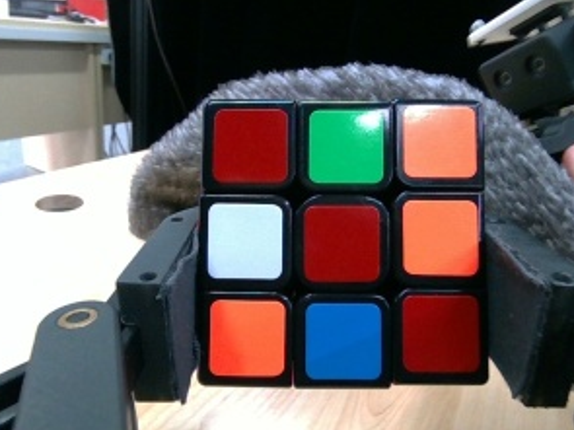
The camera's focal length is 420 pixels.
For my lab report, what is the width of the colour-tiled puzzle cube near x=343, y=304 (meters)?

0.060 m

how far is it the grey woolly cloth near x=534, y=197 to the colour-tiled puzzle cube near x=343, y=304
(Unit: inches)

3.0 in

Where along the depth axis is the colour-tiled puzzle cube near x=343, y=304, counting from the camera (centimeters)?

9.0 cm

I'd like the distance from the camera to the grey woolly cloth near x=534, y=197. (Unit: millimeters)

125 mm

